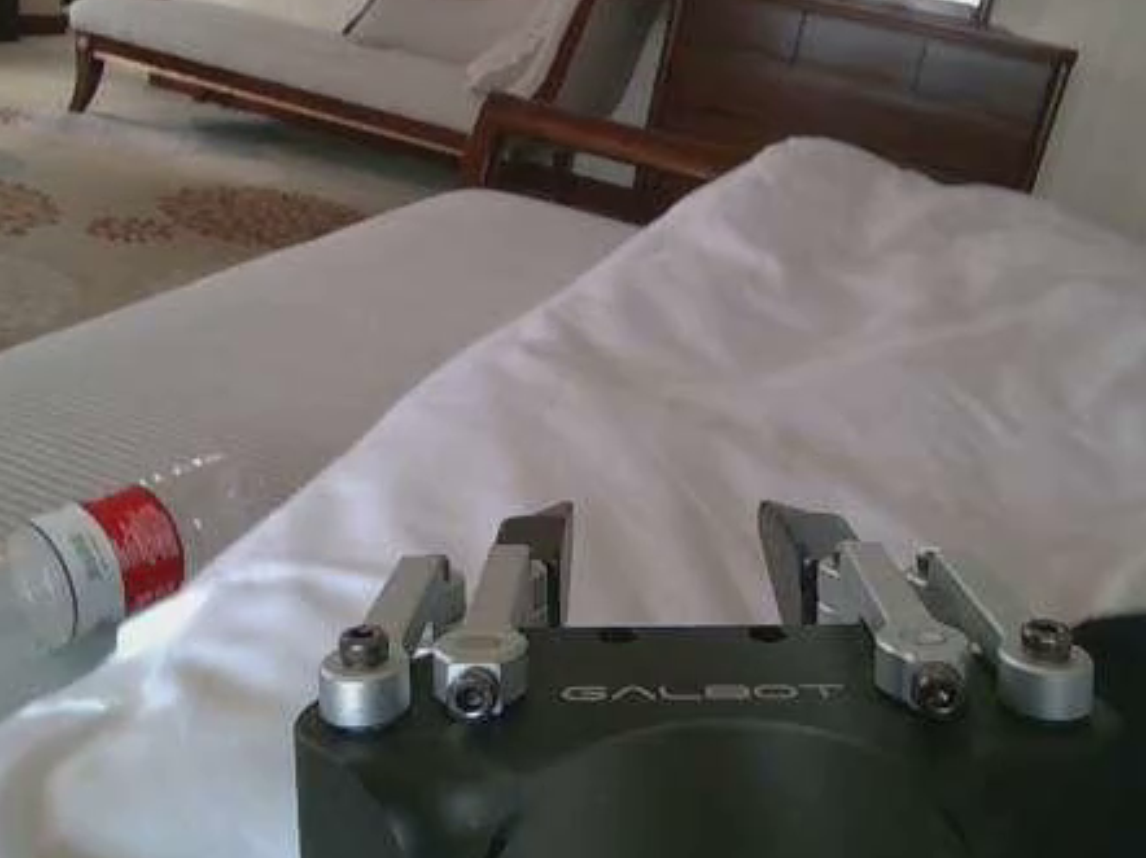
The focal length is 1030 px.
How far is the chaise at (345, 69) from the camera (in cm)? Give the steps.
Real size ~ 184.4 cm
Endpoints: (75, 94), (640, 42)
Apparent size = sqrt((640 - 75)**2 + (94 - 42)**2) = 567 px
Distance = focal length * real size / apparent size = 1030 * 184.4 / 567 = 335.0 cm
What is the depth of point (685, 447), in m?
0.404
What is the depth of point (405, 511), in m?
0.316
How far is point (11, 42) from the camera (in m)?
4.115
